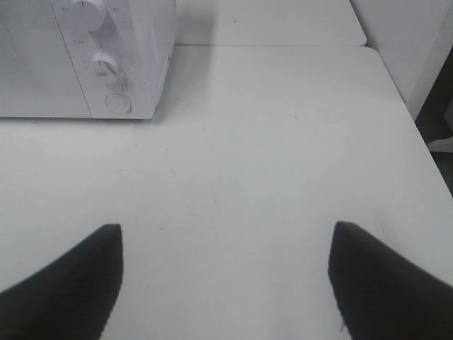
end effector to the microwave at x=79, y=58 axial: 0.385 m
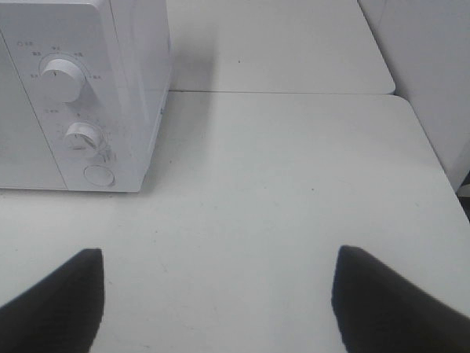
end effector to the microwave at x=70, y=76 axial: 0.266 m
